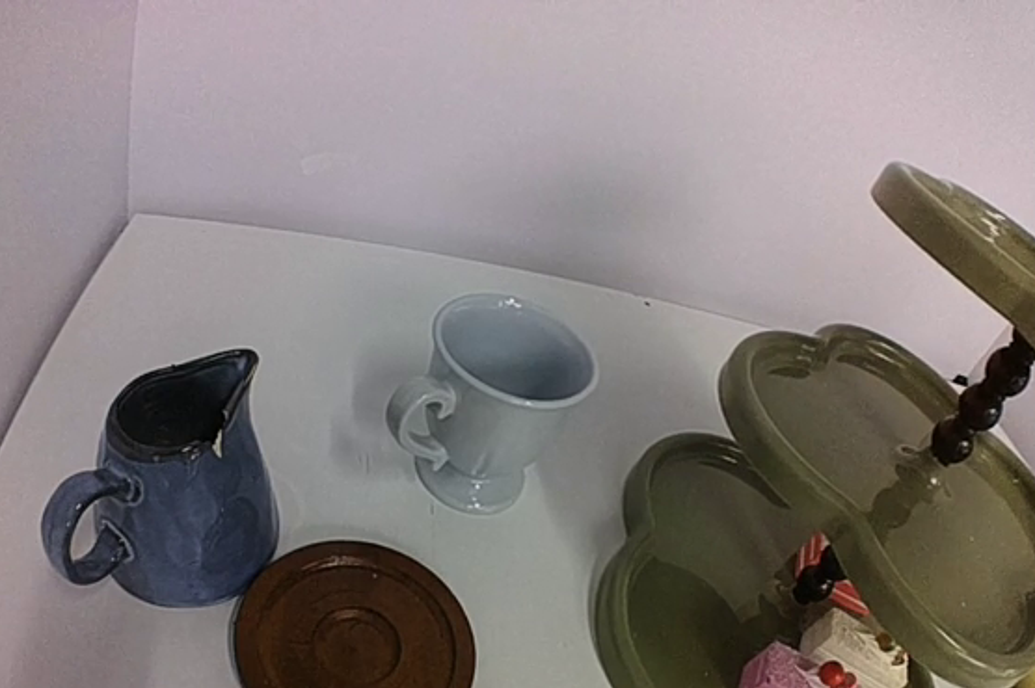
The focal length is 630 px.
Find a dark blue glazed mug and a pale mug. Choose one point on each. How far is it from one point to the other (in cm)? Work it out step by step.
Dark blue glazed mug: at (177, 491), depth ≈ 22.6 cm
Pale mug: at (492, 432), depth ≈ 30.4 cm
Difference in the image plane ≈ 12.5 cm
Depth difference = 30.4 - 22.6 = 7.8 cm
Distance = √(difference in the image plane² + depth difference²) = √(12.5² + 7.8²) = 14.7 cm
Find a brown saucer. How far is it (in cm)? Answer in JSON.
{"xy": [354, 651], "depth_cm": 26.8}
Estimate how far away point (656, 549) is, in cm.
36.7
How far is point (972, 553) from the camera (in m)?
0.25
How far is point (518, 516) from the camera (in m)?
0.36
